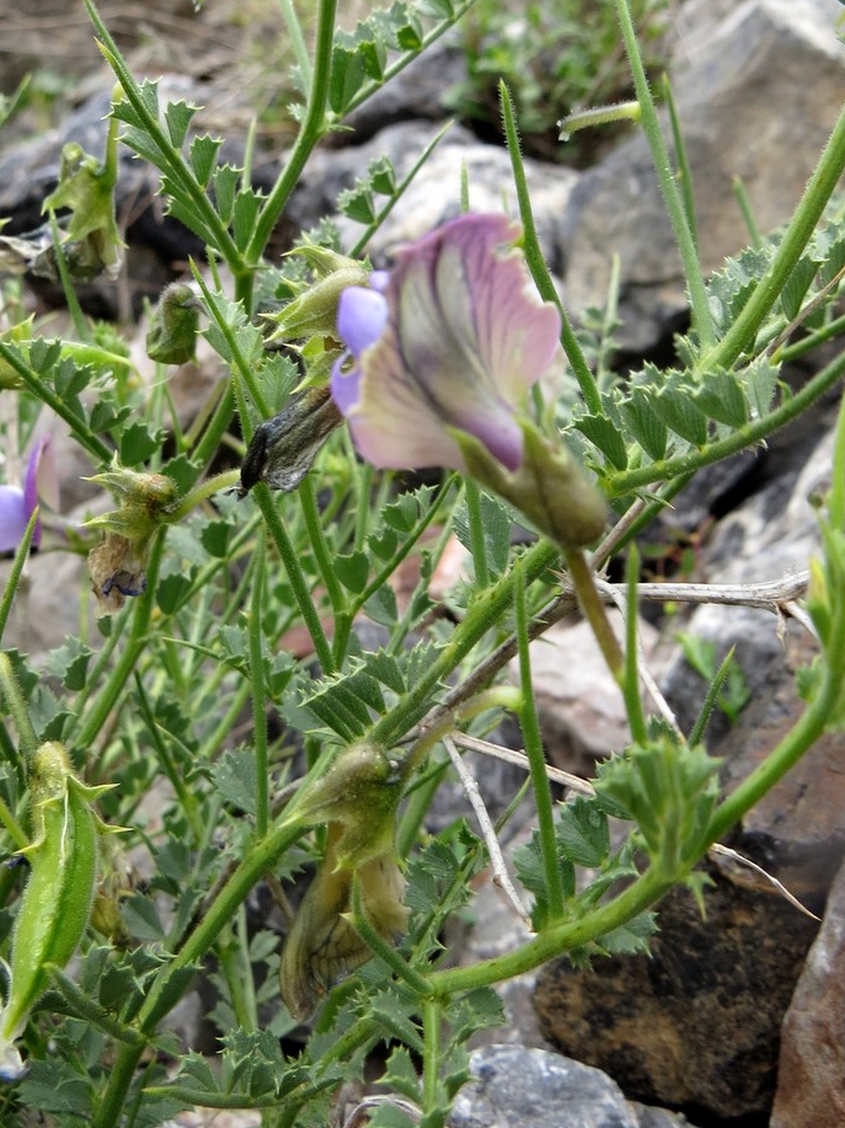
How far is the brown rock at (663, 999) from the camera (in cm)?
23.0
